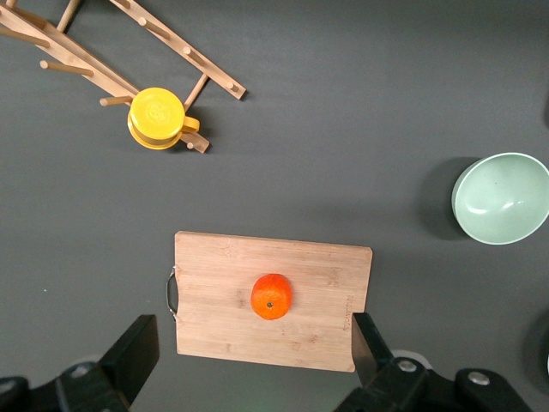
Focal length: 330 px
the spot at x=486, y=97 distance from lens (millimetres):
488
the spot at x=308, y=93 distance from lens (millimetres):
505
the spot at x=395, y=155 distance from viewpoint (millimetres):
517
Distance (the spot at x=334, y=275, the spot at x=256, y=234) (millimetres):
147
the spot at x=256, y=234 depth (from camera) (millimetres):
564
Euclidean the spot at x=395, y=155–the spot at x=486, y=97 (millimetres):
154
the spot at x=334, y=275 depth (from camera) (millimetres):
556
